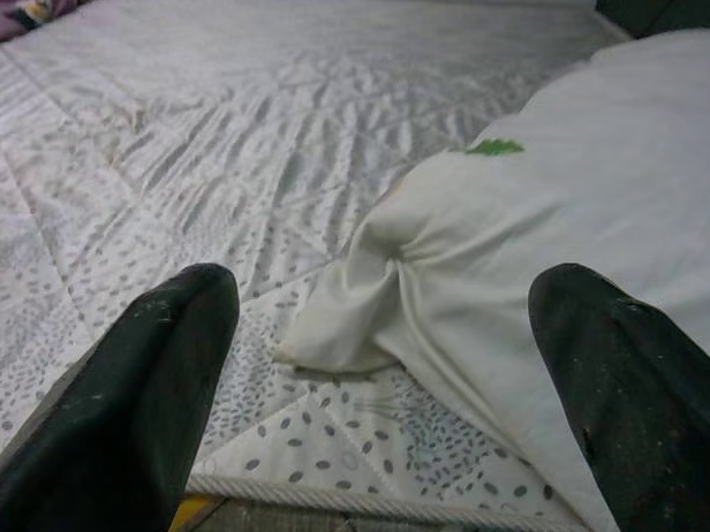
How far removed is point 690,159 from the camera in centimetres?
26.4

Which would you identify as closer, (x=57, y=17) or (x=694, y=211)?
(x=694, y=211)

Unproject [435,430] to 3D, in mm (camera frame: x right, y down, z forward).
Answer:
(51, 105, 301)

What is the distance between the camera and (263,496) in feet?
0.87

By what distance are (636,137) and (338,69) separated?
62.6cm

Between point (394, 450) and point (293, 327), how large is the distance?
0.345 feet

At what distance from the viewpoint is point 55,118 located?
2.075 ft

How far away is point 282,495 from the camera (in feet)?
0.87

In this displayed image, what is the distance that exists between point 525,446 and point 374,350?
0.11 m

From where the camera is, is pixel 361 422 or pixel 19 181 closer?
pixel 361 422

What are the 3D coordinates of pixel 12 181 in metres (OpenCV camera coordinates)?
(-0.375, -0.093, 0.510)

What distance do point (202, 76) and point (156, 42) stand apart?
0.23m

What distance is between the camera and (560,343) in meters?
0.09

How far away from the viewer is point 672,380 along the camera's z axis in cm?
6.1

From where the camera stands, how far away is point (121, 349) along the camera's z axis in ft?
0.21

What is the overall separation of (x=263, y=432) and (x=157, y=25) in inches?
39.16

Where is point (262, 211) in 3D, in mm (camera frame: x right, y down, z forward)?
(-95, -56, 478)

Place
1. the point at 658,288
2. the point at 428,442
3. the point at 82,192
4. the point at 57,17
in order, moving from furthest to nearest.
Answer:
the point at 57,17 → the point at 82,192 → the point at 428,442 → the point at 658,288

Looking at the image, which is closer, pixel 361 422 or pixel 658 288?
pixel 658 288

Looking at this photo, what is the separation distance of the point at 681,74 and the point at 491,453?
1.037 ft

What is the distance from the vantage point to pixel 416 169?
32.9 cm

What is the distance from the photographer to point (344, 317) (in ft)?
1.04

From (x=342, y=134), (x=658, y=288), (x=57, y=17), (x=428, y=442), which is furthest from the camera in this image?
(x=57, y=17)
